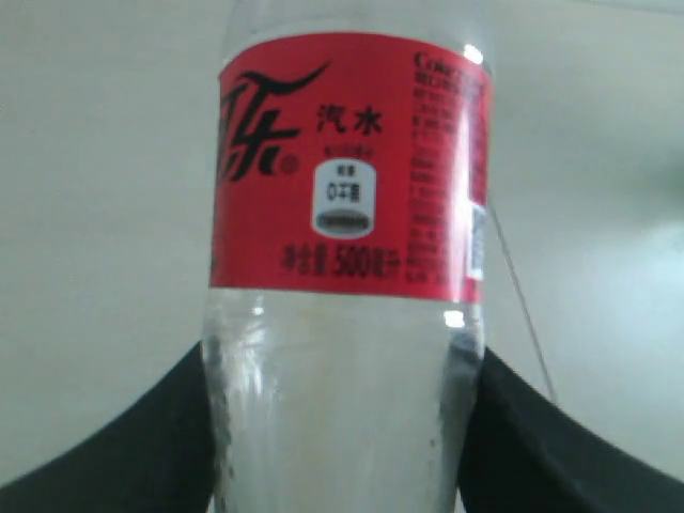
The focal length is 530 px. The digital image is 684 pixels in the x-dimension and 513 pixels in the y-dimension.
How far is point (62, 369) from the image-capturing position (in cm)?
32.7

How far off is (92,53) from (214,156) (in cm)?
11.3

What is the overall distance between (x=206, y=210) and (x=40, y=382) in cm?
15.2

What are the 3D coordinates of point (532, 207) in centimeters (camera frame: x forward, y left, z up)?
(50.6, -18.4, 2.7)

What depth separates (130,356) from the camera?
0.34m

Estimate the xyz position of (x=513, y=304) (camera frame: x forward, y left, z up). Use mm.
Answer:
(466, -152, -60)

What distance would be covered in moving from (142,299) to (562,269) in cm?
36.9

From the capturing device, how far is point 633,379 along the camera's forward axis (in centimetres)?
48.4

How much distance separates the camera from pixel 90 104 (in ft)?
1.25

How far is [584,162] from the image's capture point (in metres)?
0.55

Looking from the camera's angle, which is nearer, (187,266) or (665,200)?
(187,266)

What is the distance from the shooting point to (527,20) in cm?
58.3

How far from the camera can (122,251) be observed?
0.36 meters

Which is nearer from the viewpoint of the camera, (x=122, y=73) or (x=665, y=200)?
(x=122, y=73)

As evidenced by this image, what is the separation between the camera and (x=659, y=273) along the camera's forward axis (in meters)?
0.54

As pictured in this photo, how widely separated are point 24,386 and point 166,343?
0.08m

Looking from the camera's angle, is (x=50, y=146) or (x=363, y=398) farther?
(x=50, y=146)
